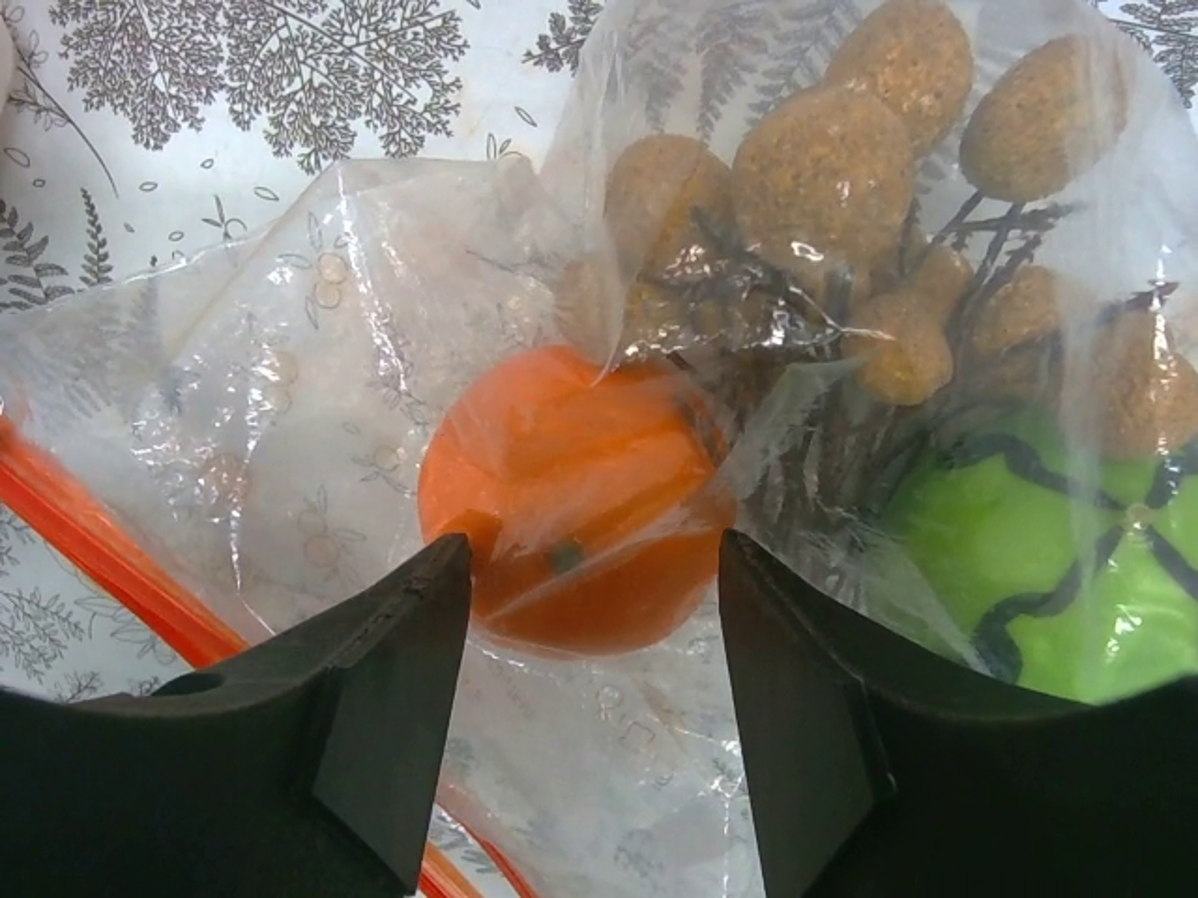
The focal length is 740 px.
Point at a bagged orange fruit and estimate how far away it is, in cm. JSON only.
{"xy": [571, 487], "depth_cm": 15.0}
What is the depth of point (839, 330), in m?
0.168
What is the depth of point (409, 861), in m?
0.107
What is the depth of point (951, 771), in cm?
5.2
